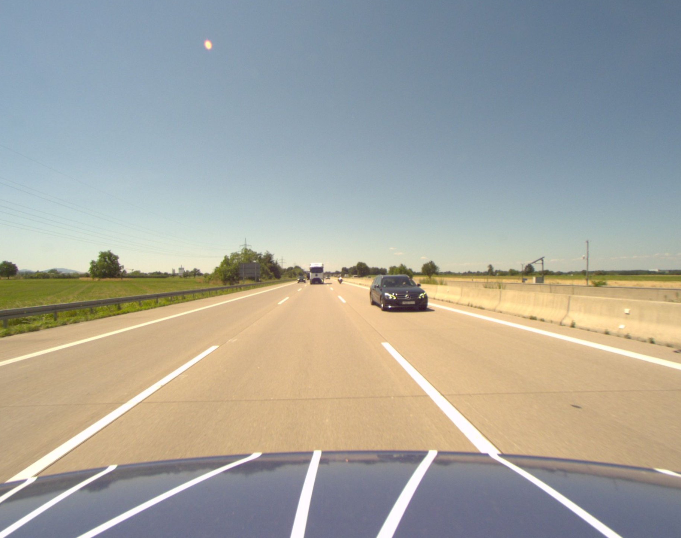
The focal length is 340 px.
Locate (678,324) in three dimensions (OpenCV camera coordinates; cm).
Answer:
(629, 106, 683)

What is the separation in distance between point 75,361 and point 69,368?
0.64 m

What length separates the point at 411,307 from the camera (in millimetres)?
16472

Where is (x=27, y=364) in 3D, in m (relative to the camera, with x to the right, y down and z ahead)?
(-6.51, 1.98, 6.57)

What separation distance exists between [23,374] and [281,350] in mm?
4794

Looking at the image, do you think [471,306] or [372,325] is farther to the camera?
[471,306]

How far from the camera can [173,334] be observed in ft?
32.4

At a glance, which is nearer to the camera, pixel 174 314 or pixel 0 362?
pixel 0 362

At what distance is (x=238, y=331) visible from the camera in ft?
33.6

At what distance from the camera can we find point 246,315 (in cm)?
1428

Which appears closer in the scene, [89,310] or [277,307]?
[89,310]

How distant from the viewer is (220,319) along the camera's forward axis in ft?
43.8

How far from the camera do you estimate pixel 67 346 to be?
834 centimetres

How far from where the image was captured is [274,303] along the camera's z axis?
2042 centimetres

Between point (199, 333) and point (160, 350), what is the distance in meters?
2.42

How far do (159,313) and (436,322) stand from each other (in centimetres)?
1302

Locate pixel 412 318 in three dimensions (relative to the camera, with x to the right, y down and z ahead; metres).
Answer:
(2.57, 1.79, 12.50)

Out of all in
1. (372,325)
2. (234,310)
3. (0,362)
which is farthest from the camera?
(234,310)

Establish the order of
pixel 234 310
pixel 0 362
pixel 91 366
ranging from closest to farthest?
pixel 91 366 → pixel 0 362 → pixel 234 310

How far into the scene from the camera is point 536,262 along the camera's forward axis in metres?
44.2

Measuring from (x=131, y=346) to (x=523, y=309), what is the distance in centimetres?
1183

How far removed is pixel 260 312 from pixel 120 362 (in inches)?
363

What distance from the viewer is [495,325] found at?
10656mm
